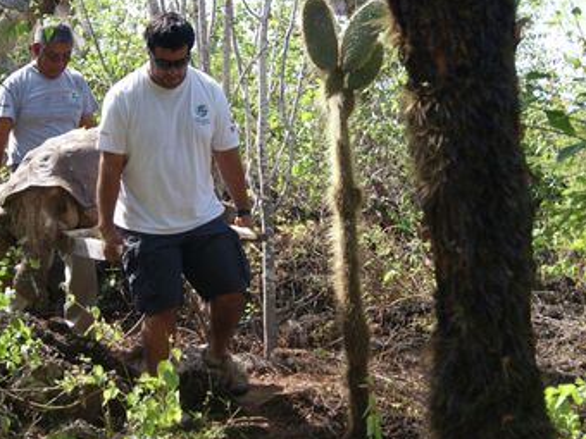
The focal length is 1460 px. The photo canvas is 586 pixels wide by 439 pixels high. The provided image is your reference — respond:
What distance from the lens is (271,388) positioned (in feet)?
26.7

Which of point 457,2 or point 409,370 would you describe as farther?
point 409,370

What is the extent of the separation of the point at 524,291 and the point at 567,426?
69.1 inches

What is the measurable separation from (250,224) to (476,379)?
3.80 m

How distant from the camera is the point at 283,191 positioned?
1088 cm

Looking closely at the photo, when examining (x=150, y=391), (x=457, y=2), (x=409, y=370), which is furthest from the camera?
(x=409, y=370)

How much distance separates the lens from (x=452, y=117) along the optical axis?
12.5ft

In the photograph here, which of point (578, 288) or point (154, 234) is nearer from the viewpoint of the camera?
point (154, 234)

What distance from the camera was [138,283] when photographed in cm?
697

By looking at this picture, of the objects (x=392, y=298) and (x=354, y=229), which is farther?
(x=392, y=298)

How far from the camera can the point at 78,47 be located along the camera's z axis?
11686mm

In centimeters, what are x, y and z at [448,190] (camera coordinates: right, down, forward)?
(41, -8, 383)

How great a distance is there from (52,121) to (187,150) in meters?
2.14

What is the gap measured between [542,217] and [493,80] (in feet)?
17.5

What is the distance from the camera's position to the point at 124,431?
6.29m

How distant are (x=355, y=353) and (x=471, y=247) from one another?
3.59 meters

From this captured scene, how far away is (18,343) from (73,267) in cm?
191

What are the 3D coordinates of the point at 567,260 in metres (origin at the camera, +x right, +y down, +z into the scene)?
(1.65, 0.25, 8.74)

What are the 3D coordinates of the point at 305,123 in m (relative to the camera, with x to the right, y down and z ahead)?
(0.10, -0.76, 11.45)

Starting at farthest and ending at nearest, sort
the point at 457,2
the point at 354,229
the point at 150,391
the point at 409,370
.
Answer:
1. the point at 409,370
2. the point at 354,229
3. the point at 150,391
4. the point at 457,2

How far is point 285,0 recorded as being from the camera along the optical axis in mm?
13731

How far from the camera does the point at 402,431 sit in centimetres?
746

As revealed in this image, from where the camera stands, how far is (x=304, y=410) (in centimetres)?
781
